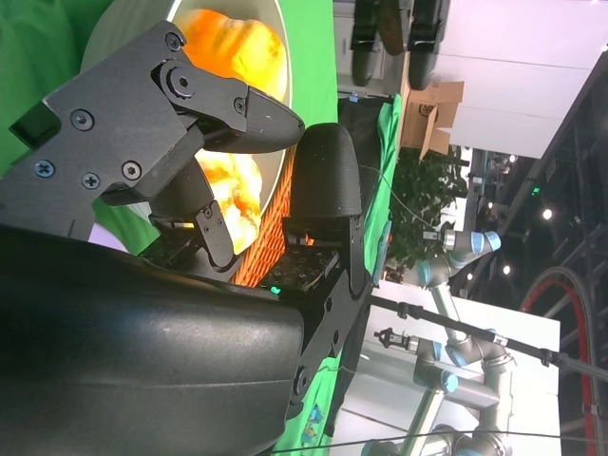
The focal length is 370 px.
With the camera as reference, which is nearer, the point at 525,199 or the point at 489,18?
the point at 489,18

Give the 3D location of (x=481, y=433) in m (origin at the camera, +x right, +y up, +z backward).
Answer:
(0.667, -0.799, -1.410)

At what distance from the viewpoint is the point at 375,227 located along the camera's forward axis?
1.403 meters

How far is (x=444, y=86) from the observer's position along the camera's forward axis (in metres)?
2.270

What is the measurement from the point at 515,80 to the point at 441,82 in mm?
431

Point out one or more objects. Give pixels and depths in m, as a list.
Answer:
- bread (228, 37): 0.244 m

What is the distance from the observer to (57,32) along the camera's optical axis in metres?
0.211

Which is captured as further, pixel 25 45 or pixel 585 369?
pixel 585 369

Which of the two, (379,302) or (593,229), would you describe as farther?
(593,229)

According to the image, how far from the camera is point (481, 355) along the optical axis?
1.554 m

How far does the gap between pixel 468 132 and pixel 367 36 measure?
2531 mm

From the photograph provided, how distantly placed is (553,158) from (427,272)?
14.465 ft

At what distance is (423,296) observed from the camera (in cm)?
189.2

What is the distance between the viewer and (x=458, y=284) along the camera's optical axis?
207.82 inches

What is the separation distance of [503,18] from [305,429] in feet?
7.394

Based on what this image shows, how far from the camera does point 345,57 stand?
2.123 m

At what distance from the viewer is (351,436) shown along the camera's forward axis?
1639mm

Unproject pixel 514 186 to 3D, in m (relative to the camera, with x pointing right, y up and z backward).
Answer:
(2.847, 0.560, -5.068)
